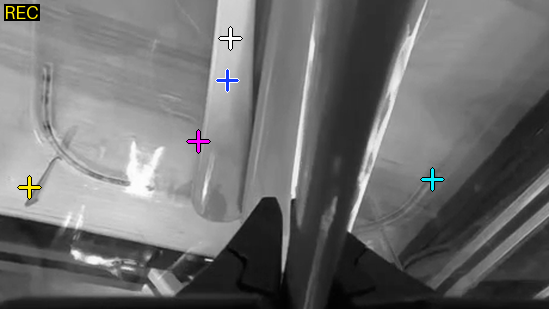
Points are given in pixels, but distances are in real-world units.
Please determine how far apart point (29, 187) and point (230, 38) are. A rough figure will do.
around 4 inches
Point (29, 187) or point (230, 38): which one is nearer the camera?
point (230, 38)
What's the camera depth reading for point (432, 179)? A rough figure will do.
around 6 inches
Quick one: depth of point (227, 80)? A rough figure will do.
around 4 inches
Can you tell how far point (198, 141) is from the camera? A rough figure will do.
around 5 inches
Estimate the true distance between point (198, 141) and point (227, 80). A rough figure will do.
around 1 inch
